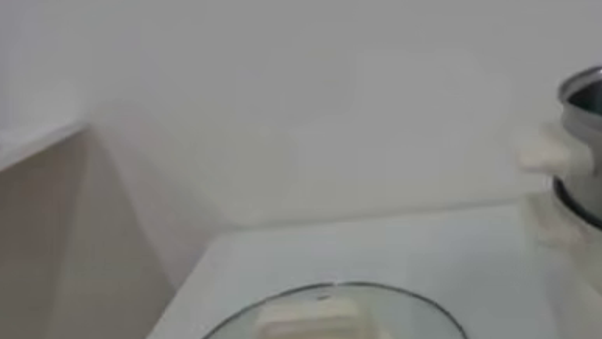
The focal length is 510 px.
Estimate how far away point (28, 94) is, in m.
0.753
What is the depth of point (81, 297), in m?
0.910
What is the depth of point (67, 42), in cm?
71.4
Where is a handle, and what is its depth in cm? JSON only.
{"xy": [551, 154], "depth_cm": 33.2}
